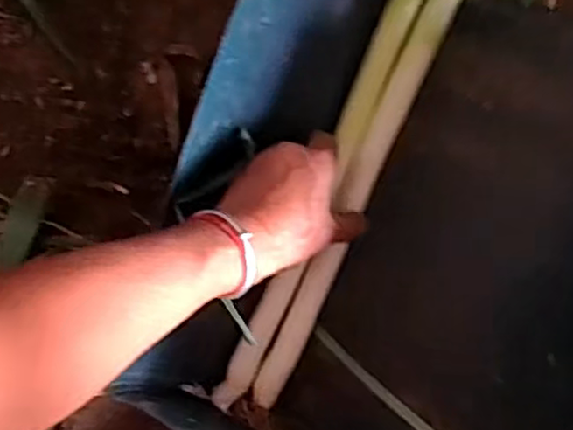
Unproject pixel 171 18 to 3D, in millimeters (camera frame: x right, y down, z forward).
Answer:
(-92, -153, 540)

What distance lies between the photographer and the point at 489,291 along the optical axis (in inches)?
19.03

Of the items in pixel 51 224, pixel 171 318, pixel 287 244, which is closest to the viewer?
pixel 171 318

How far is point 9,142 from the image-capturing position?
1.752 ft

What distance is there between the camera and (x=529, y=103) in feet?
1.66

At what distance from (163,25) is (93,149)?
0.363 feet

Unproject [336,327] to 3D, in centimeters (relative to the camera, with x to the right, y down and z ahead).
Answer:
(3.6, 8.5, 52.6)

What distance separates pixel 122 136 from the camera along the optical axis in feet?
1.76

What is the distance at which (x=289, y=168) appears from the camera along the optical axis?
1.470 ft

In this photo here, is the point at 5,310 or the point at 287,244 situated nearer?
the point at 5,310

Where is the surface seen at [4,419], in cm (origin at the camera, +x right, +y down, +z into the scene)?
(-11.5, 8.3, 27.2)

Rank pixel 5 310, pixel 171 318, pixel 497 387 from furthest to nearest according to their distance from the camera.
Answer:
pixel 497 387, pixel 171 318, pixel 5 310

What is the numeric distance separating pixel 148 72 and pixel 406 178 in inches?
8.42

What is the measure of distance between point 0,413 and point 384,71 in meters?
0.35

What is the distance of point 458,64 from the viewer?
533 mm

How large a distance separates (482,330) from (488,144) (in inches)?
5.15

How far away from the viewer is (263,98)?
19.08 inches

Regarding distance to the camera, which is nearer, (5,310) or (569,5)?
(5,310)

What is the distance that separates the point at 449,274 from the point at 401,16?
0.610ft

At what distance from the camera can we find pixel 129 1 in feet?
1.76

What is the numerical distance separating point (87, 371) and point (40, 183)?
0.25 metres

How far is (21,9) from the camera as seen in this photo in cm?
53.0
